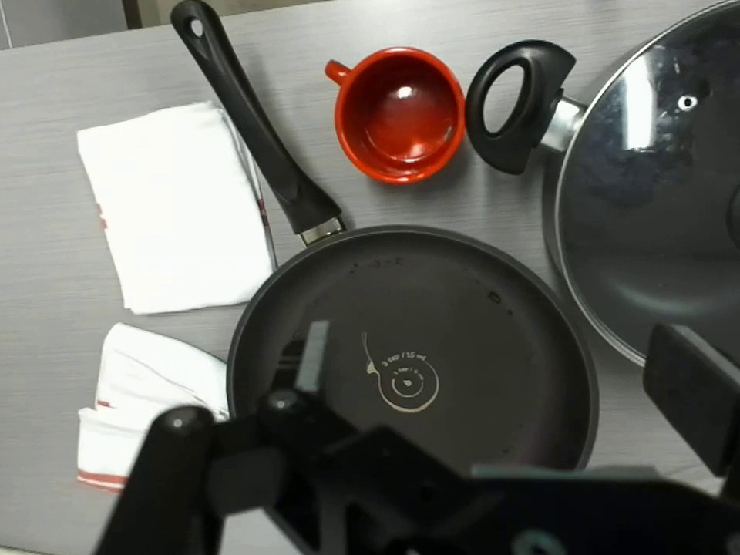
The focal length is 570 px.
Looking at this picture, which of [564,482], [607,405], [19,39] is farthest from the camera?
[19,39]

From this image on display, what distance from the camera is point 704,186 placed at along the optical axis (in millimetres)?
329

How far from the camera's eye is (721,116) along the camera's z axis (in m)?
0.32

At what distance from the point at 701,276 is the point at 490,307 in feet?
0.56

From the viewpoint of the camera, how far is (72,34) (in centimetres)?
122.1

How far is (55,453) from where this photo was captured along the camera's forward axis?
0.63 metres

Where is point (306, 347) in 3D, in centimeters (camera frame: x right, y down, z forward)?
(-1.6, 1.7, 14.1)

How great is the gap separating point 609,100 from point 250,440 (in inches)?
12.37

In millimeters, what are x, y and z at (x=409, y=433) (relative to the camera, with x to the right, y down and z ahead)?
(38, 150, 542)

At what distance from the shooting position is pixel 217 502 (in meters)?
0.11

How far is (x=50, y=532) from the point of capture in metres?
0.66

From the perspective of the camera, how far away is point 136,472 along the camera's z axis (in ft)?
0.31

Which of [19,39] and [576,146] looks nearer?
[576,146]

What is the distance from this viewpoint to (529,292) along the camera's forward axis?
458 mm

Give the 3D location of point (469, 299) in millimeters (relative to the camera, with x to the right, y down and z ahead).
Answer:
(87, 19, 495)

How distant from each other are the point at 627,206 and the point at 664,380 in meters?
0.23

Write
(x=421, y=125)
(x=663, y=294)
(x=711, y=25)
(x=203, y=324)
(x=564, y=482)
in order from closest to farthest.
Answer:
(x=564, y=482)
(x=711, y=25)
(x=663, y=294)
(x=421, y=125)
(x=203, y=324)

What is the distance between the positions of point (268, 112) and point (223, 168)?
6.1 cm

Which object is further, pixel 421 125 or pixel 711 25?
pixel 421 125

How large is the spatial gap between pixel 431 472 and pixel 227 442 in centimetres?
4.2

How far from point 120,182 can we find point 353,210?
0.21m

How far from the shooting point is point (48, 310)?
1.890 feet

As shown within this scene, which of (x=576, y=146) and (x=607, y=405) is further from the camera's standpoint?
(x=607, y=405)
